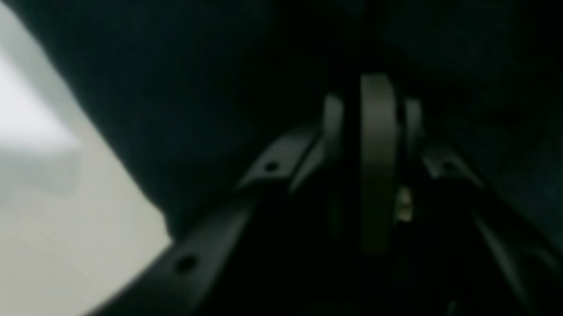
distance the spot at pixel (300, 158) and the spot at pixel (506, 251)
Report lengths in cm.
4.4 cm
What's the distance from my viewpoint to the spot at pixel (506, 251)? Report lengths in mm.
61 mm
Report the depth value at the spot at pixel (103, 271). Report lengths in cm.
11.7 cm
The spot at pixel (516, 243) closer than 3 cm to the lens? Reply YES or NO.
NO
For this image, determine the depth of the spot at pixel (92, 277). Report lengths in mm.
116 mm
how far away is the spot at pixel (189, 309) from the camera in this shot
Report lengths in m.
0.059 m
